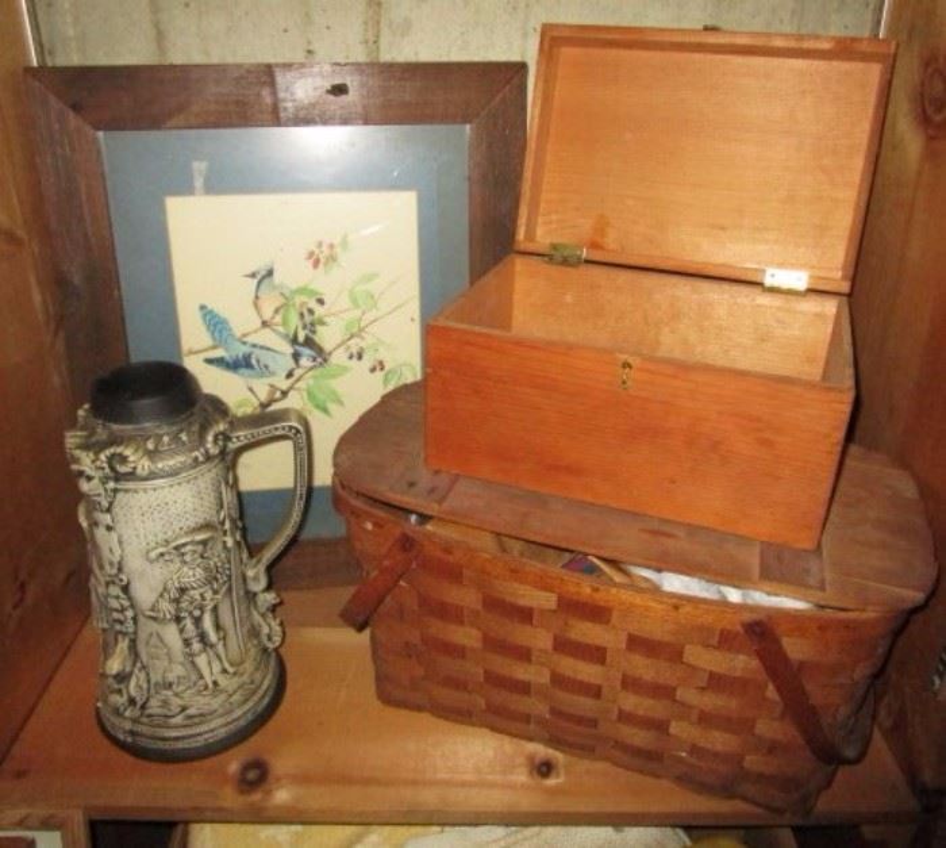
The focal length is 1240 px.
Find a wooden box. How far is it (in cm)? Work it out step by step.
Position in the image: (672, 281)
Opposite edges: (591, 501), (761, 38)
Size in the image = √((761 − 591)² + (501 − 38)²) = 493 px
True size ≈ 39.9 cm
Distance = focal length × true size ÷ size in the image = 1240 × 39.9 ÷ 493 = 100.4 cm
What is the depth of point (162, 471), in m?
0.89
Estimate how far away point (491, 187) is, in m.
1.07
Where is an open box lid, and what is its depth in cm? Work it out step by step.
Position in the image: (706, 152)
Opposite edges: (530, 144), (873, 157)
Size in the image = √((873 − 530)² + (157 − 144)²) = 343 px
True size ≈ 28.3 cm
Distance = focal length × true size ÷ size in the image = 1240 × 28.3 ÷ 343 = 102.3 cm
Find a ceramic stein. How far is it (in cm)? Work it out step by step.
Position in the image: (177, 560)
Opposite edges: (161, 363), (193, 755)
Size in the image = √((193 − 161)² + (755 − 363)²) = 393 px
True size ≈ 29.5 cm
Distance = focal length × true size ÷ size in the image = 1240 × 29.5 ÷ 393 = 93.1 cm
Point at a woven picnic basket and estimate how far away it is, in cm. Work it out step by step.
Position in the image: (610, 656)
Opposite edges: (362, 583), (869, 733)
Size in the image = √((869 − 362)² + (733 − 583)²) = 529 px
True size ≈ 39.0 cm
Distance = focal length × true size ÷ size in the image = 1240 × 39.0 ÷ 529 = 91.4 cm
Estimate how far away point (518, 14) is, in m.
1.06
